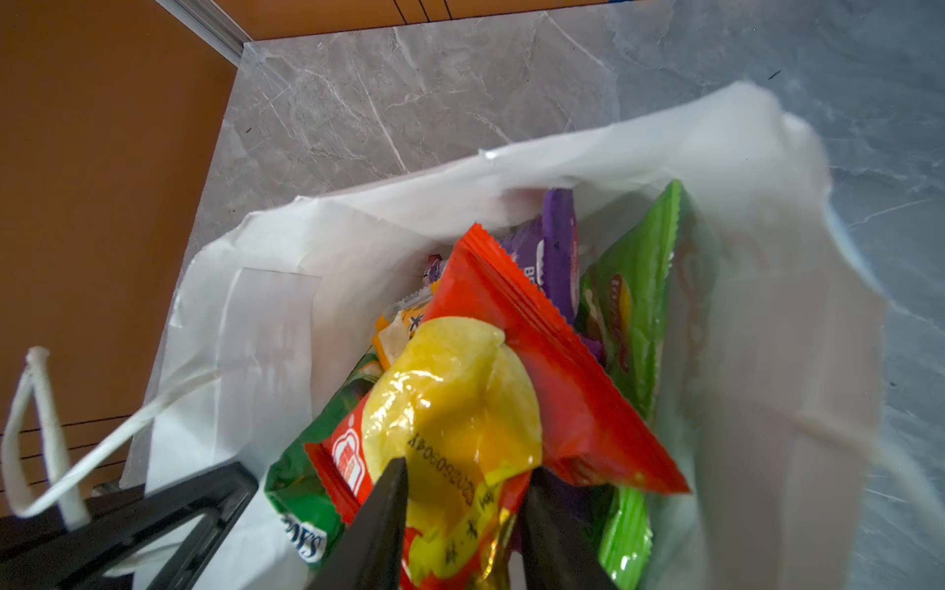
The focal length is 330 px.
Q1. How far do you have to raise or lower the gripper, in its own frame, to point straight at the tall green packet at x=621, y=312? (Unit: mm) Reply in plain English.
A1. The TCP, moving up or down in the gripper frame to center on the tall green packet at x=621, y=312, needs to go 21 mm up.

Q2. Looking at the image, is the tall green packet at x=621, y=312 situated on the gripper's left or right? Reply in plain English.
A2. The tall green packet at x=621, y=312 lies to the gripper's right.

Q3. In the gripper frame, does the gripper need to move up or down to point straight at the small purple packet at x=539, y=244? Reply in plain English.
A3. To aim directly at the small purple packet at x=539, y=244, the end effector must shift, in its own frame, up.

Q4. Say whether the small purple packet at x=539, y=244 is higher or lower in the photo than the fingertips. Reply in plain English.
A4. In the photo, the small purple packet at x=539, y=244 appears higher than the fingertips.

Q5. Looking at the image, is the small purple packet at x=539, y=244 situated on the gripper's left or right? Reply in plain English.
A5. The small purple packet at x=539, y=244 lies to the gripper's right.

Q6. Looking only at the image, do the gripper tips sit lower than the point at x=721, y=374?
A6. Yes.

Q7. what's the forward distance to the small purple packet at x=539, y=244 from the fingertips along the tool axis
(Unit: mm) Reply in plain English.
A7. The approach depth from the fingertips to the small purple packet at x=539, y=244 is about 49 mm.

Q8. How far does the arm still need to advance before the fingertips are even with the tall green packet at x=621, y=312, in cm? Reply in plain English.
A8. The fingertips would draw level with the tall green packet at x=621, y=312 after a forward move of 4.9 cm.

